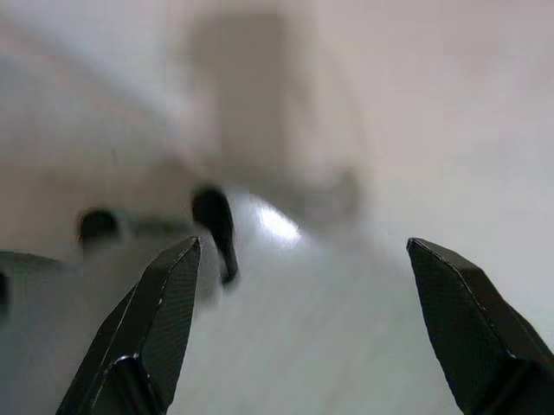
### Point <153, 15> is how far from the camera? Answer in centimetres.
Depth: 18.1 centimetres.

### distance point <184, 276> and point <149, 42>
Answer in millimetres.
Close to 145 millimetres.

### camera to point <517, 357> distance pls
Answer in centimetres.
The camera is 6.4 centimetres from point <517, 357>.

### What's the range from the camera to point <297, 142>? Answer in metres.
Around 0.194 metres.

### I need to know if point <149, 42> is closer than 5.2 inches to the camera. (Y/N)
N

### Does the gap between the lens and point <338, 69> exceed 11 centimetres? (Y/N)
Y

